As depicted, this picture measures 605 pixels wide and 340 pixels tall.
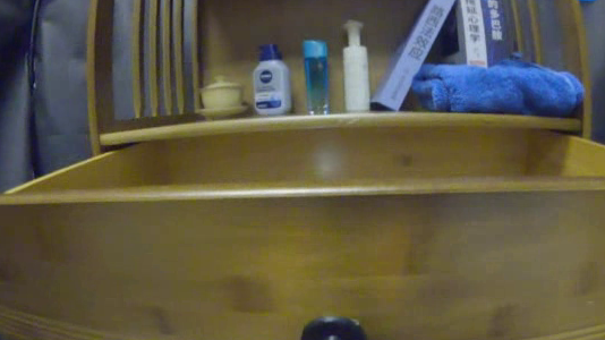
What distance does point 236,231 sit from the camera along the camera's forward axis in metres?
0.150

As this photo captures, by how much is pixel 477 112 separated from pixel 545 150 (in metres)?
0.112

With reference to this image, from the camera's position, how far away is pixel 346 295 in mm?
150

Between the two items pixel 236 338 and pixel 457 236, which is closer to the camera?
pixel 457 236

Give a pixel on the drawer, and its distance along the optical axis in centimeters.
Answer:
[346, 266], 14.8 centimeters

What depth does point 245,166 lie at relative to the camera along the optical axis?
0.450 metres

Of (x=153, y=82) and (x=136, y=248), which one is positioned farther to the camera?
(x=153, y=82)

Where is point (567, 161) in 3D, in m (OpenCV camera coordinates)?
(0.271, -0.019, 0.314)

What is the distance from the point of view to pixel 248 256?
15.2 cm

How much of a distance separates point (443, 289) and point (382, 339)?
4.0 centimetres

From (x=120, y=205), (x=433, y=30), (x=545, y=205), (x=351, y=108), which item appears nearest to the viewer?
(x=545, y=205)

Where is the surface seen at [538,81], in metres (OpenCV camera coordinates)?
(0.236, -0.113, 0.314)

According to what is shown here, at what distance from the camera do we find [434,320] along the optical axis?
148 mm

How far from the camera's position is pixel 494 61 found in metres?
0.480

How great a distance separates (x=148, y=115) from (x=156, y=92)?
0.132 ft

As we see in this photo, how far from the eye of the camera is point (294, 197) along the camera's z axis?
0.473ft

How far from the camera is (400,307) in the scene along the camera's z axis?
0.148 m

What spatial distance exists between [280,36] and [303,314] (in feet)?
2.109
